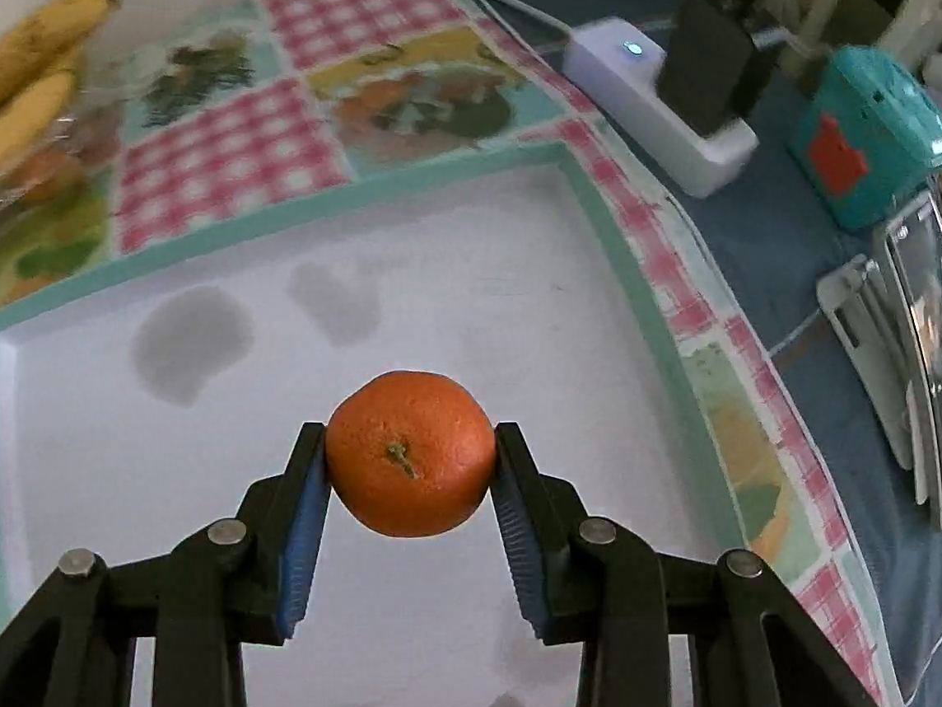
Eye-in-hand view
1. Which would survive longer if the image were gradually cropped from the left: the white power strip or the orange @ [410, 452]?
the white power strip
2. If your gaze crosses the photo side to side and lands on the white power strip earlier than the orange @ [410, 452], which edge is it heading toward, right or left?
left
